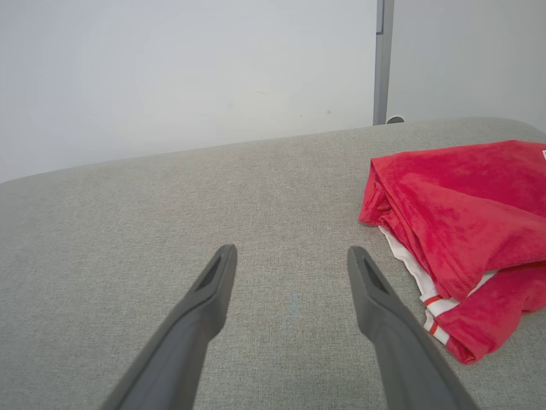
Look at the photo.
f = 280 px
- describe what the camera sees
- Two dark gripper fingers reach over a grey speckled surface, with a crumpled red cloth with some white parts on the right and a pale wall or panel behind.
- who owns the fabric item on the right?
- can't tell from a photo
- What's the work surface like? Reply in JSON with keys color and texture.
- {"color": "grey", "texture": "fine speckled"}
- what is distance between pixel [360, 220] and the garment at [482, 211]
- About 10.3 cm
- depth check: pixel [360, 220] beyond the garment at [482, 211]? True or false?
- True
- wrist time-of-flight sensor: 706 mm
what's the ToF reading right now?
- The wrist ToF sensor reads 706 mm.
